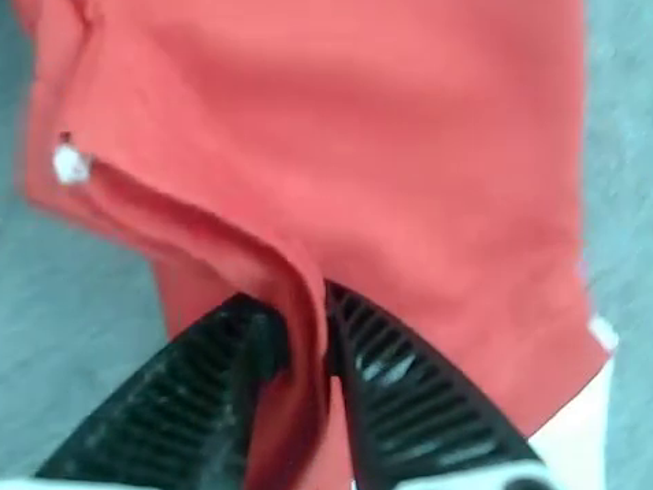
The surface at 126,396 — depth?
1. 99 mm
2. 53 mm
1
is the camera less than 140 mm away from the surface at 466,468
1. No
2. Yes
2
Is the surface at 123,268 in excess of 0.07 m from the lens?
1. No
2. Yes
2
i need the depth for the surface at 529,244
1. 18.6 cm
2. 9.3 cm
1
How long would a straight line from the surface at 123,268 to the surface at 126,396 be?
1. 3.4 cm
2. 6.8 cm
2
